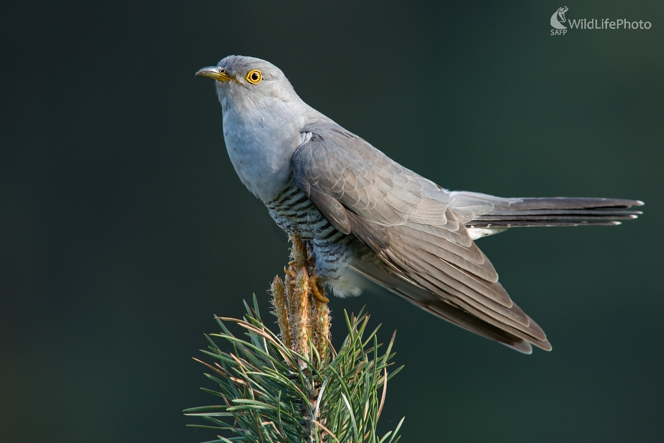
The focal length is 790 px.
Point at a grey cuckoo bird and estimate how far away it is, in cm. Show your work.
Location: (382, 209)
Edge pixels: (196, 72), (548, 345)
Apparent span = sqrt((548 - 196)^2 + (345 - 72)^2) = 445 px
Physical span ≈ 30.3 cm
Distance from the camera = focal length * physical span / apparent span = 790 * 30.3 / 445 = 53.8 cm
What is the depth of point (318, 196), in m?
0.511
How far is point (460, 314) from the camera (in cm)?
52.7
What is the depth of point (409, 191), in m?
0.551
